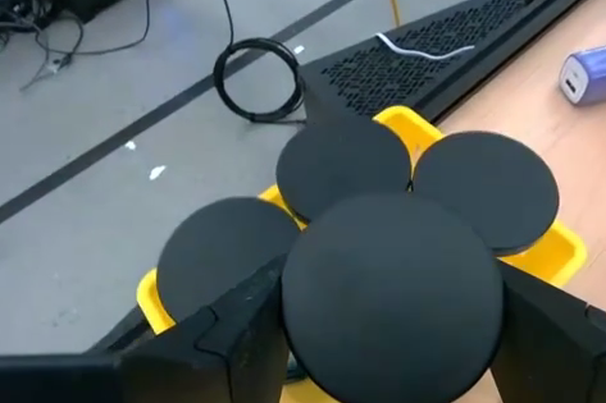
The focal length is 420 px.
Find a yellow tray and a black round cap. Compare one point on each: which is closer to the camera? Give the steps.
Yellow tray: pixel (552, 260), depth ≈ 17.1 cm
Black round cap: pixel (393, 284), depth ≈ 8.3 cm
Depths: 8.3 < 17.1
Answer: black round cap
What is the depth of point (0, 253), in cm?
128.3
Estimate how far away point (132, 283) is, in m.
1.187
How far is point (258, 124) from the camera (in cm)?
147.5
